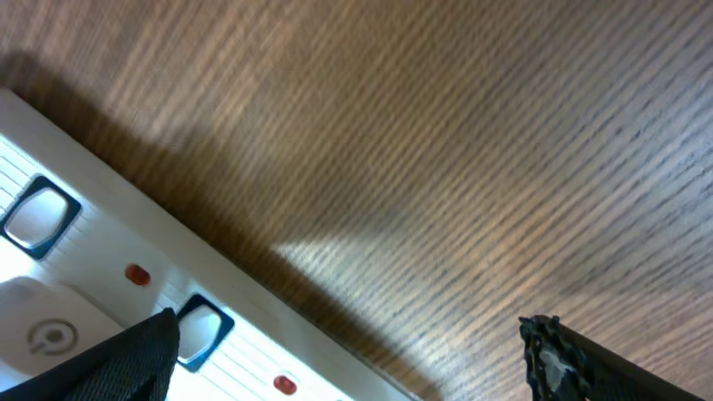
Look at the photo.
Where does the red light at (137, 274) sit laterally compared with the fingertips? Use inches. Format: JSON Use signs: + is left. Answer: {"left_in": 2.4}
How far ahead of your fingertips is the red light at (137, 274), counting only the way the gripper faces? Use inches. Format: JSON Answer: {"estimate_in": 0.5}
